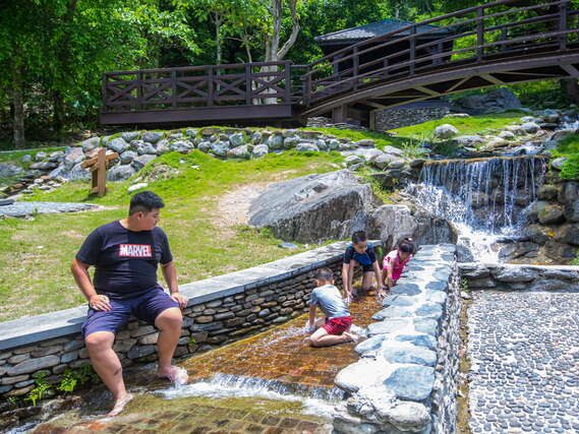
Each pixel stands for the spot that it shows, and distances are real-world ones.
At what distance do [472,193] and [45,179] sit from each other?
11298 mm

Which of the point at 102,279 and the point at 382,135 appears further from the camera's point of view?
the point at 382,135

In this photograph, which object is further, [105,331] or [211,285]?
[211,285]

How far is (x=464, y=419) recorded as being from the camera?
11.6ft

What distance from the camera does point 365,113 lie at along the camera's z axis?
1836 centimetres

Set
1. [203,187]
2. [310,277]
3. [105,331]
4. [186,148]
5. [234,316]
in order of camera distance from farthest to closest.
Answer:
[186,148]
[203,187]
[310,277]
[234,316]
[105,331]

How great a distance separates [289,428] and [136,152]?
11484 millimetres

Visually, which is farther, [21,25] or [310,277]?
[21,25]

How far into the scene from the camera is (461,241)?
9578 mm

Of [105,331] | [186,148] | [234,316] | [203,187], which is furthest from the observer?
[186,148]

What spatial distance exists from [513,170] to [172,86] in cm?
1127

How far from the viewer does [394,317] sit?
146 inches

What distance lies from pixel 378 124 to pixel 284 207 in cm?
1641

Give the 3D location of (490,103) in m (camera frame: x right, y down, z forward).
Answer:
(10.41, -5.89, 22.97)

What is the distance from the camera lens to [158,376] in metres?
3.96

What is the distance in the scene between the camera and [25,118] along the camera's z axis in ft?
58.9

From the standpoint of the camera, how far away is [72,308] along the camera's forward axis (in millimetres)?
4274

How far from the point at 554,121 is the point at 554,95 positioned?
6121 mm

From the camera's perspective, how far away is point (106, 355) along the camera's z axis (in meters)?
3.43

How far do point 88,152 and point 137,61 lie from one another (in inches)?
464

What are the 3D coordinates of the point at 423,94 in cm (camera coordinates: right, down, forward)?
(468, -429, 1555)

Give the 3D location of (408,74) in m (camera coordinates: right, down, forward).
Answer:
(3.83, -4.58, 14.37)

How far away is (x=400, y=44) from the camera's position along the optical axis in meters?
21.5
